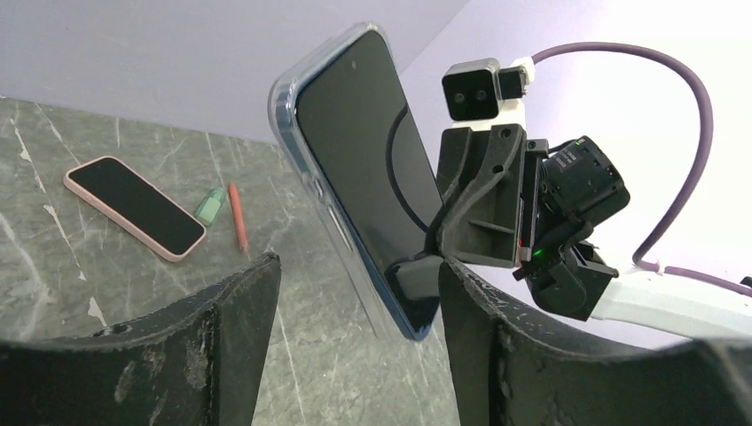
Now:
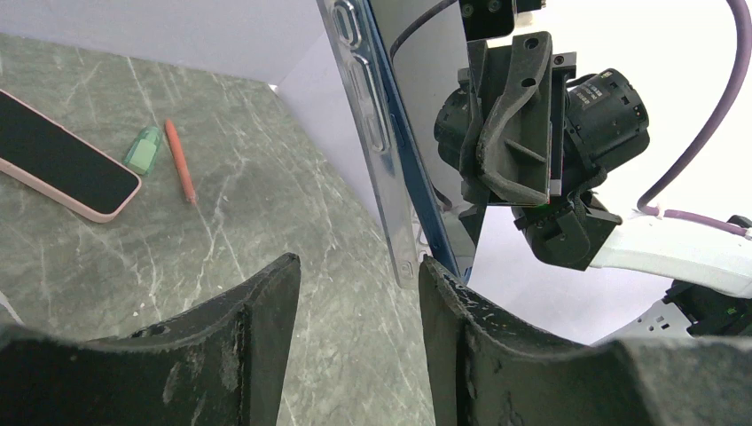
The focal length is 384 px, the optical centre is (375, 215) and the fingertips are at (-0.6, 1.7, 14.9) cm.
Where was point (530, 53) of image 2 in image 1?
[504, 142]
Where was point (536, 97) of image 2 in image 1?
[508, 178]
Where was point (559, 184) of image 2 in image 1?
[527, 251]
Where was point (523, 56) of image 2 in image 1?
[498, 144]
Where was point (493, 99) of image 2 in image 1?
[467, 183]
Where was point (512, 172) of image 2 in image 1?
[480, 244]
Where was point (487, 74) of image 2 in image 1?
[471, 154]
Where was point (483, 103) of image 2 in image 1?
[461, 185]
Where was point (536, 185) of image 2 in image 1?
[504, 254]
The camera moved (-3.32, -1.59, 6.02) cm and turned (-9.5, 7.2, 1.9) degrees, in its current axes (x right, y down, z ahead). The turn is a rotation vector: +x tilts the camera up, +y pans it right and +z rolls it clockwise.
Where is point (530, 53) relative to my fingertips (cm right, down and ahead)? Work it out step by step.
In image 1: (504, 142)
Lens distortion: small
With the camera's turn undone = (504, 142) rotated by (9.5, -7.2, -1.9) degrees = (453, 73)
Shift in x = 453 - 530 = -77 px
Pixels from centre = 453 - 375 = 78 px
Depth = (focal length * move right - pixels from centre * move ahead) / shift = (384 * (-3.32) - 78 * 6.02) / (-77) = (-1274.88 - 469.56) / (-77) = -1744.44 / (-77) = 22.7 cm
Right of the camera ~ 9.3 cm
Down from the camera ~ -9.6 cm
From the fingertips = (right, down, depth) - fingertips = (9.3, -9.6, 22.7) - (-0.6, 1.7, 14.9) = (9.9, -11.3, 7.8) cm
Between the fingers? no
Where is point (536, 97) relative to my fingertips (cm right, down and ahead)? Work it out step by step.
In image 1: (508, 178)
Lens distortion: small
With the camera's turn undone = (508, 178) rotated by (9.5, -7.2, -1.9) degrees = (457, 111)
Shift in x = 457 - 536 = -79 px
Pixels from centre = 457 - 375 = 82 px
Depth = (focal length * move right - pixels from centre * move ahead) / shift = (384 * (-3.32) - 82 * 6.02) / (-79) = (-1274.88 - 493.64) / (-79) = -1768.52 / (-79) = 22.4 cm
Right of the camera ~ 9.5 cm
Down from the camera ~ -6.9 cm
From the fingertips = (right, down, depth) - fingertips = (9.5, -6.9, 22.4) - (-0.6, 1.7, 14.9) = (10.1, -8.6, 7.5) cm
Between the fingers? no
